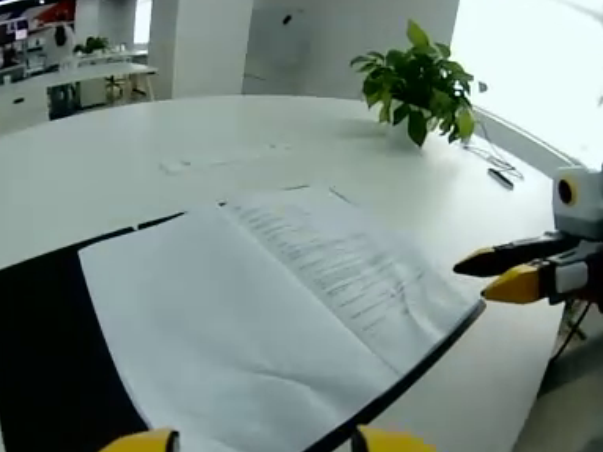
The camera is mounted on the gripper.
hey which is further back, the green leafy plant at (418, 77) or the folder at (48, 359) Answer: Farther: the green leafy plant
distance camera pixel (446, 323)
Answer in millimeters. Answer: It's 300 mm away.
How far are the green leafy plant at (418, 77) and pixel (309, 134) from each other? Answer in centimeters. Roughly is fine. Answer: Close to 39 cm.
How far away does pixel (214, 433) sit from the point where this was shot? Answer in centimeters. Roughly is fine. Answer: About 18 cm.
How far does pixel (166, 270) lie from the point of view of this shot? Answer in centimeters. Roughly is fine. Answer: Approximately 30 cm.
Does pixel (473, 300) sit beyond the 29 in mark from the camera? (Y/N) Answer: N.
